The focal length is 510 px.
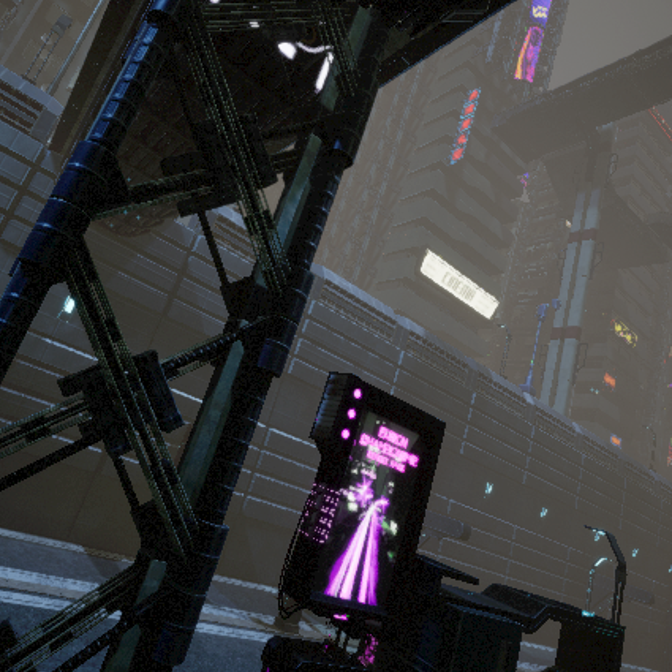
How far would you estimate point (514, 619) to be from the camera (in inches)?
360

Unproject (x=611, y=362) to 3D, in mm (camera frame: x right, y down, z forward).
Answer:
(30200, 2799, 60318)

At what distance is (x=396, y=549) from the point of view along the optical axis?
824cm

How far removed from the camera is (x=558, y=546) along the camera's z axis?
33.9 metres

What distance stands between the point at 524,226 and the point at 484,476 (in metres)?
43.3

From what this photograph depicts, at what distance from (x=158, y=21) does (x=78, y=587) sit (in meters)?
13.5

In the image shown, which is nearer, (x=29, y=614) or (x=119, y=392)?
(x=119, y=392)

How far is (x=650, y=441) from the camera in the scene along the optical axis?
66.3 metres

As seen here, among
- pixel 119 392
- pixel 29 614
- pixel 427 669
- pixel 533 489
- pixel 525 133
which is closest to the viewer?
pixel 119 392

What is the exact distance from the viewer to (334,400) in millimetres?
7704

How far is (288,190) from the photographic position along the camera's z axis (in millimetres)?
7080

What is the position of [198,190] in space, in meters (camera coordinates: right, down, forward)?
(-1.81, -1.90, 6.35)

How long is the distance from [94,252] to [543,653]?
101ft

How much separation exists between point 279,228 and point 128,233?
39.9ft

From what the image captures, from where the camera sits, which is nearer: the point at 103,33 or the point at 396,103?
the point at 103,33

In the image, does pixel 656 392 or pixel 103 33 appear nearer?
pixel 103 33

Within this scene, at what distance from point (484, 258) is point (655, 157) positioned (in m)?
37.4

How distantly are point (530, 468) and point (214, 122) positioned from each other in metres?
31.7

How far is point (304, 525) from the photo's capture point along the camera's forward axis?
7555mm

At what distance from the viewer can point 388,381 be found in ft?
84.4

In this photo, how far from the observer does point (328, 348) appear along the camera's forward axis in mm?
23301

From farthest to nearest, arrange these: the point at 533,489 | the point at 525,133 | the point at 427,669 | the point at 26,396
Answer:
the point at 525,133
the point at 533,489
the point at 26,396
the point at 427,669

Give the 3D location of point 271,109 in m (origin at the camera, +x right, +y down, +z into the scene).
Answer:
(-1.17, -4.03, 8.73)
